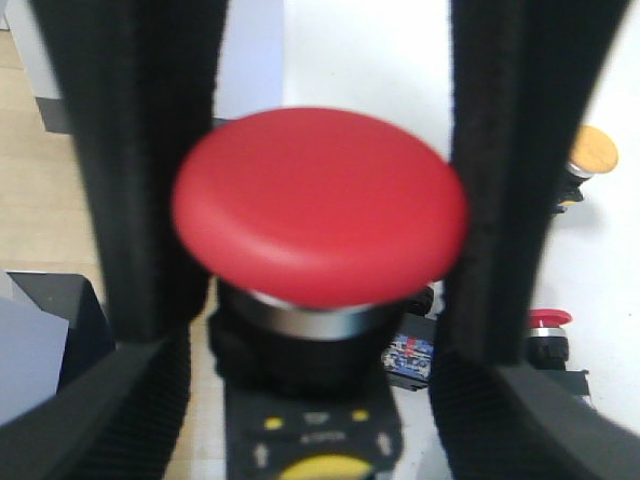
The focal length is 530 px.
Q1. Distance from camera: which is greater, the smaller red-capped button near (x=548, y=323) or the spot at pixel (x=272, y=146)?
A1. the smaller red-capped button near (x=548, y=323)

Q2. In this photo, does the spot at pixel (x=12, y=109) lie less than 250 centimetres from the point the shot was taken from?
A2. yep

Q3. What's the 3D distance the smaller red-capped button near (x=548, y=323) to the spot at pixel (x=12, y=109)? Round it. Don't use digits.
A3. one hundred twenty-six centimetres

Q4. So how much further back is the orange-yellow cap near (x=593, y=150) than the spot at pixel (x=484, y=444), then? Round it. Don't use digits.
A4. twenty-eight centimetres

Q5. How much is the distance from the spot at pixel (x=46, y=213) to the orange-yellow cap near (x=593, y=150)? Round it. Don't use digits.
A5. one hundred seven centimetres

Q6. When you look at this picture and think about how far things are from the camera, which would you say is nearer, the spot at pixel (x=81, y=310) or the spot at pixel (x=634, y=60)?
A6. the spot at pixel (x=634, y=60)

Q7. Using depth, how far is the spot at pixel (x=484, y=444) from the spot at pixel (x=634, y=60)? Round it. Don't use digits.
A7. fifty-six centimetres

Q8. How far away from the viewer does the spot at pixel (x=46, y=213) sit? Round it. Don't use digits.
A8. one hundred eleven centimetres

